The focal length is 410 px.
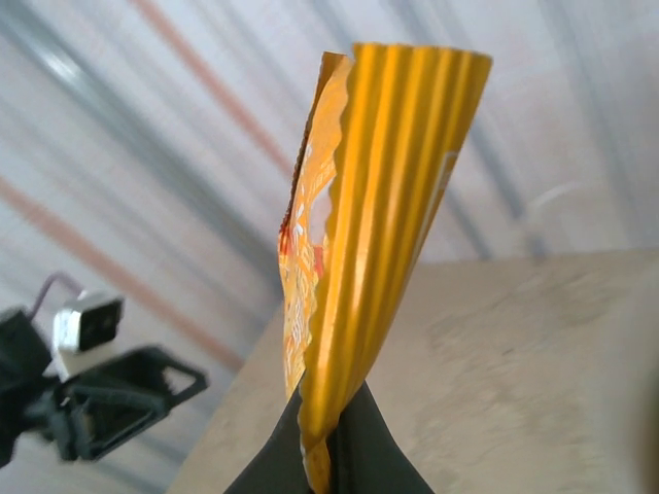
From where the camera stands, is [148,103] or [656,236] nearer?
[656,236]

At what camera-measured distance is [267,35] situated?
543 millimetres

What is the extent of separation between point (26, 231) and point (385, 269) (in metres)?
0.866

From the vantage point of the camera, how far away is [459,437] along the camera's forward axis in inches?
19.74

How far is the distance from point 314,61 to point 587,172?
0.369m

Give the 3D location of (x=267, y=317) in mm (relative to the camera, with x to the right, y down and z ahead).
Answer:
(-155, 188, 1048)

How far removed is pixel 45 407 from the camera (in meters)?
0.332

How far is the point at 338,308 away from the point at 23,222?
86.3cm

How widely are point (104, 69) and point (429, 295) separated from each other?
740mm

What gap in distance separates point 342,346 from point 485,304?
598 millimetres

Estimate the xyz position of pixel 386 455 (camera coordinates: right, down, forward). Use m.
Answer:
(0.009, 0.033, 0.063)

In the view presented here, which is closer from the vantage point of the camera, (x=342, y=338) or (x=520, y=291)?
(x=342, y=338)

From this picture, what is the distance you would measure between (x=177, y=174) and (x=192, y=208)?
8.3 cm

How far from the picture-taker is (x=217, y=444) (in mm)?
788

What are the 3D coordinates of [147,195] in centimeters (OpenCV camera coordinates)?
(-39.0, -10.8, 87.9)

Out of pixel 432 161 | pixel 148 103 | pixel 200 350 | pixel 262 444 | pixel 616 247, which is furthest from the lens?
pixel 200 350

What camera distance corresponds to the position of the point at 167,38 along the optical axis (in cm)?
63.3

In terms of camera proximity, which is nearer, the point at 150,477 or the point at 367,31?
the point at 367,31

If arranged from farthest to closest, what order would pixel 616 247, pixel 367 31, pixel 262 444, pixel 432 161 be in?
pixel 262 444 > pixel 616 247 > pixel 367 31 > pixel 432 161

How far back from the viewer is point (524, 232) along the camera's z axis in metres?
0.596

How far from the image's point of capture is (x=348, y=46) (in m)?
0.500

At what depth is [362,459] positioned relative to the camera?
62 mm

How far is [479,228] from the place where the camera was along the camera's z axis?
2.085 ft
